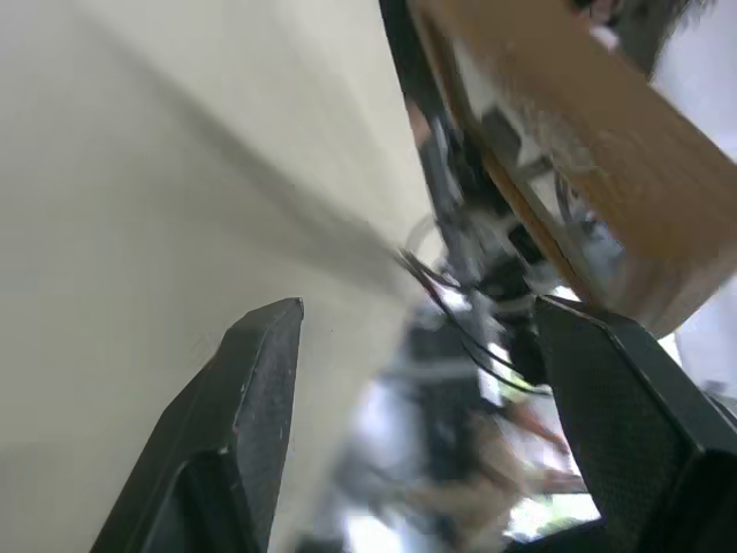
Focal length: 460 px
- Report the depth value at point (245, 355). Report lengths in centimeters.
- approximately 7.2 centimetres
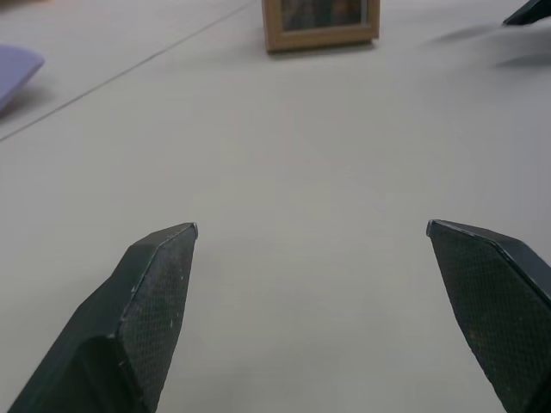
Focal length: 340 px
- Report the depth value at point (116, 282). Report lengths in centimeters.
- approximately 6.5 centimetres
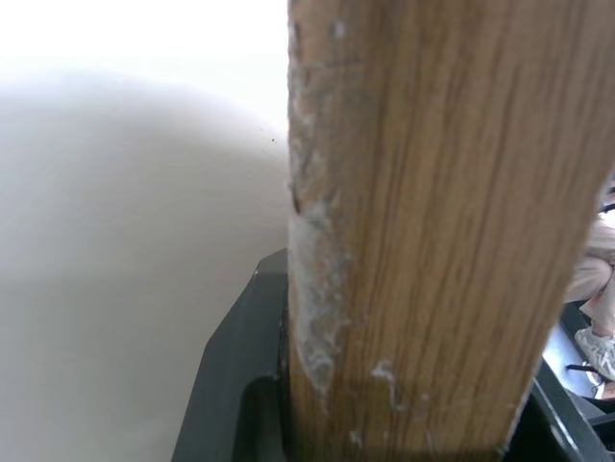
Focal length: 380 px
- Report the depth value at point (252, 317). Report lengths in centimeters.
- approximately 6.6 centimetres
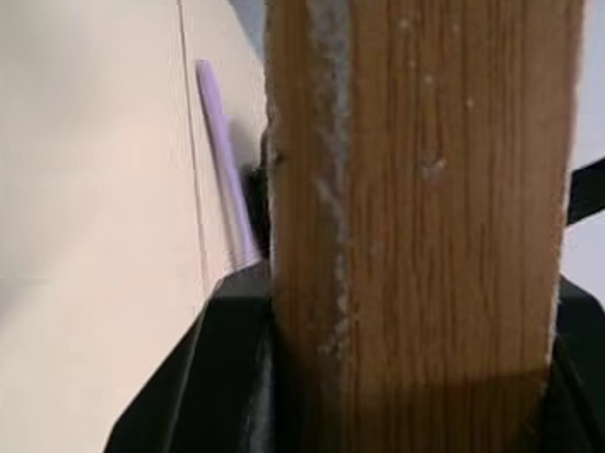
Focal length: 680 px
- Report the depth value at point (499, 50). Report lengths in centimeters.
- approximately 6.2 centimetres
